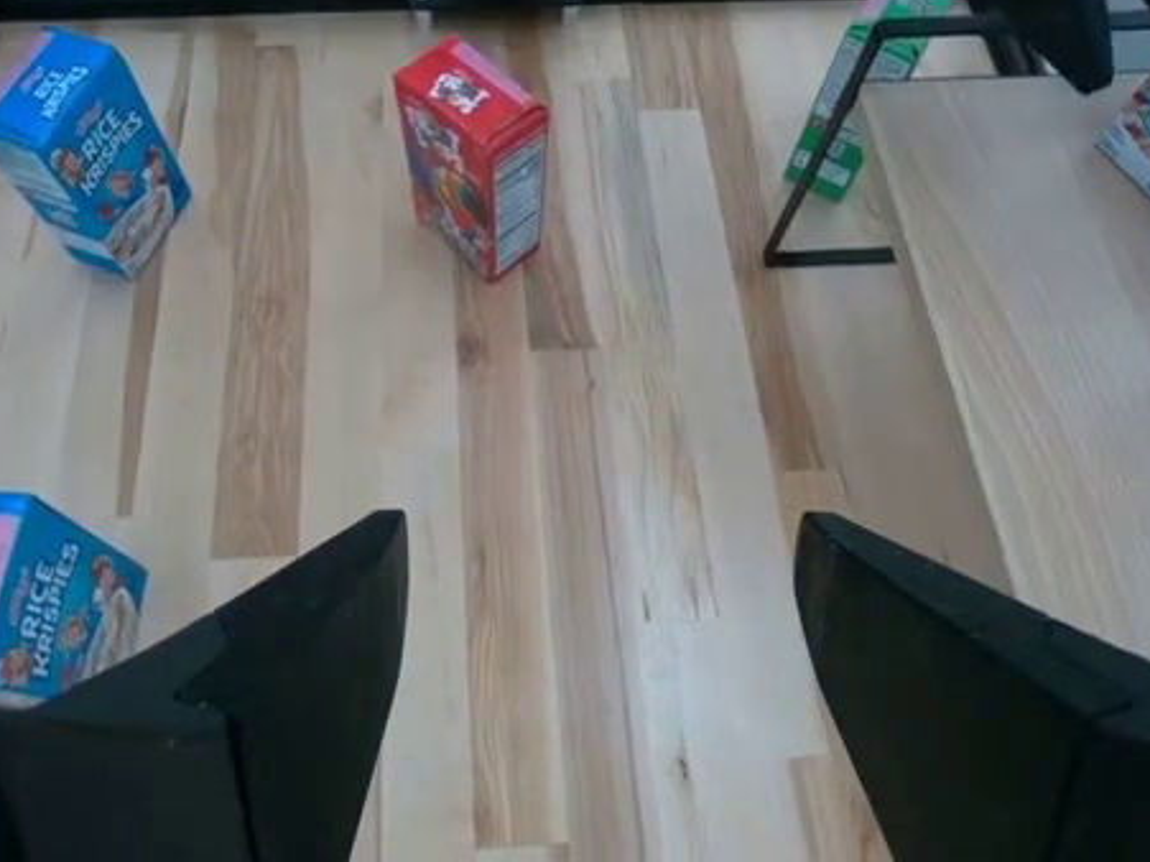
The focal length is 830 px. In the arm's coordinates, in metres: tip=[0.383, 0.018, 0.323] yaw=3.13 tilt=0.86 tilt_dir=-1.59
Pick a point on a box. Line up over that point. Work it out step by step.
Box: at (65, 123)
Going straight down, the gripper lands at: (543, 772)
Offset right in the image ~ -0.242 m
Offset up in the image ~ 0.284 m
Image right, in the arm's axes = (cos(yaw), sin(yaw)) = (cos(3.13), sin(3.13)) = (-1.000, 0.012)
Image up, in the arm's axes = (-sin(yaw), cos(yaw)) = (-0.012, -1.000)
Move = offset right * image right + offset up * image up = -0.242 * (-1.000, 0.012) + 0.284 * (-0.012, -1.000) = (0.239, -0.287) m
Target = tip + move = (0.383, 0.018) + (0.239, -0.287) = (0.622, -0.269) m
Length of the move = sqrt(0.239**2 + (-0.287)**2) = 0.373 m
Lined up to begin with (within 0.02 m)? 0.373 >= 0.02, so no
